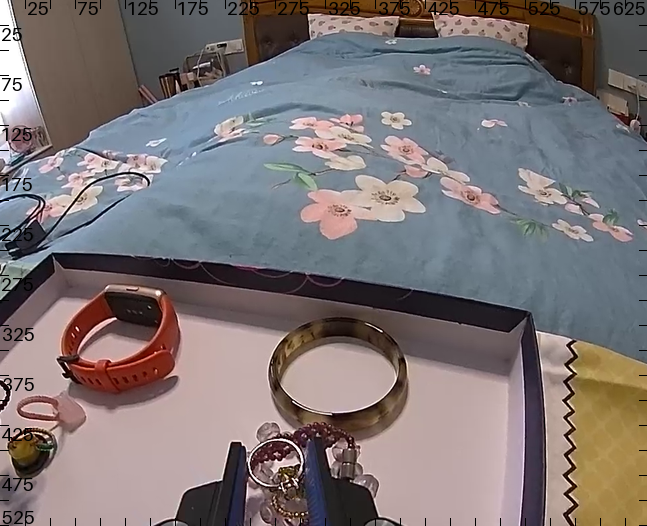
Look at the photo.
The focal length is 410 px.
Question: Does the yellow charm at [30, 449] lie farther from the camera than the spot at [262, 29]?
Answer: no

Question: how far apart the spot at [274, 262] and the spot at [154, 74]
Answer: approx. 2.697 metres

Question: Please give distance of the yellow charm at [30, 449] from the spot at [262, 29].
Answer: approx. 2.328 metres

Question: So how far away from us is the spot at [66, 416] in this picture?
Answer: approx. 0.161 metres

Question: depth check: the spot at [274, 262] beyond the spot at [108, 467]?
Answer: yes

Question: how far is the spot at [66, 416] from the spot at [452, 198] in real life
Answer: approx. 0.465 metres

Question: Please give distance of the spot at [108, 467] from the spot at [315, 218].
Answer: approx. 0.324 metres

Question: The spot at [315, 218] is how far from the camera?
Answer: approx. 0.427 metres

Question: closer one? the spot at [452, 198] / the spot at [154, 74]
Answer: the spot at [452, 198]

